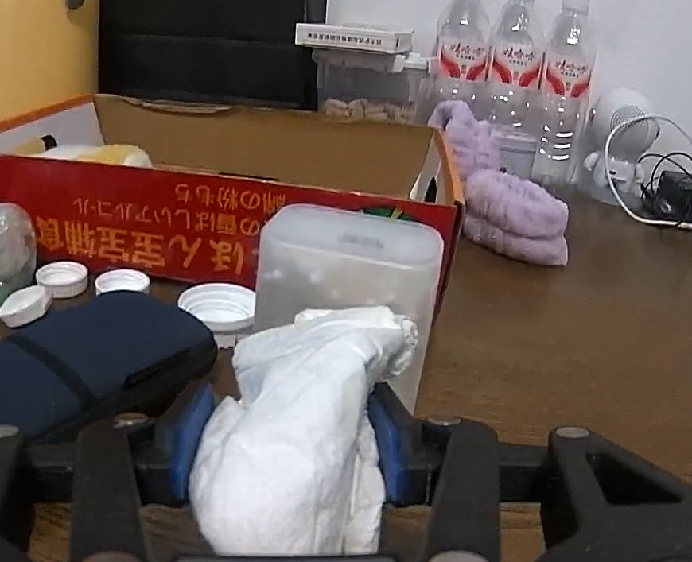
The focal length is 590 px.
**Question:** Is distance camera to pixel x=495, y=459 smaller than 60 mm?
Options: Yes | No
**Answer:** No

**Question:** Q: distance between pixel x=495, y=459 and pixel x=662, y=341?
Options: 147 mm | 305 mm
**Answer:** 305 mm

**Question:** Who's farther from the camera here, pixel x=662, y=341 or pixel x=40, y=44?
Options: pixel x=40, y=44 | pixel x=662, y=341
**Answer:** pixel x=40, y=44

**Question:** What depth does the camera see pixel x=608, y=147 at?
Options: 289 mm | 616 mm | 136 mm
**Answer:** 616 mm

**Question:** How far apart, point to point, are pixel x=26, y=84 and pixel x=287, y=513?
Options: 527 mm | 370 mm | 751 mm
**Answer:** 527 mm

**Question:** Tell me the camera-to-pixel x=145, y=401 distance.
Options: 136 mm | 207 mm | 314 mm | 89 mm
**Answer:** 207 mm

